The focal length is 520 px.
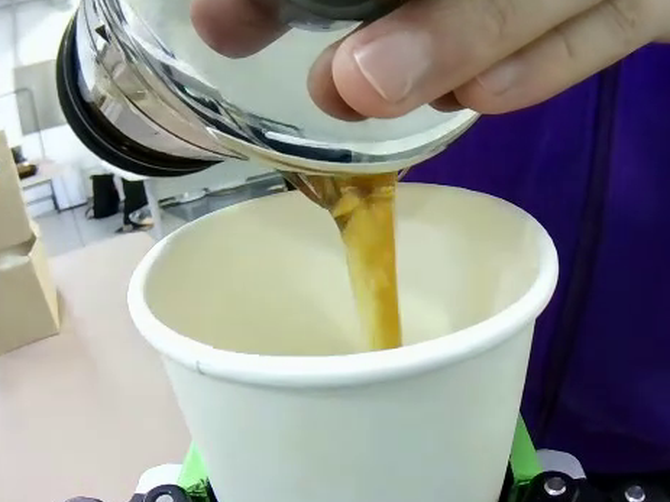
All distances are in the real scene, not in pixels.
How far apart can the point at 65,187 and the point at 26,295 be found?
5.644 metres

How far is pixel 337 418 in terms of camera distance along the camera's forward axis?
70 mm

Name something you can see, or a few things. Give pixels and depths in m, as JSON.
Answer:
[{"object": "drink", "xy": [372, 261], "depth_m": 0.111}, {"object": "cup", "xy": [358, 414], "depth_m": 0.070}]

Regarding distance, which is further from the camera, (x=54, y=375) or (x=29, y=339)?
(x=29, y=339)

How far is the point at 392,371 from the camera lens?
66 millimetres

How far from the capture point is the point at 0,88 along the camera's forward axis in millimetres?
5096

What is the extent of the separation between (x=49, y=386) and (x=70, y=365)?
0.123 ft

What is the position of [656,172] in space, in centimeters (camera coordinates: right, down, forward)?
(15.5, -4.0, 22.1)

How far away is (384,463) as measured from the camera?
0.244 ft

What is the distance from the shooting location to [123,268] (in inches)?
26.61

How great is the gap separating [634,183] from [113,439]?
363mm

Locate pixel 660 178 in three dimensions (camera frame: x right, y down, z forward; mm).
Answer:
(157, -37, 221)

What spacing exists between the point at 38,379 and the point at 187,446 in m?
0.202

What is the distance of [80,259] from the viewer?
29.44 inches

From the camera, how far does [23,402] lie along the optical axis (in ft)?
1.273

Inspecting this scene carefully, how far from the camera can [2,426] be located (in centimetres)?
35.5
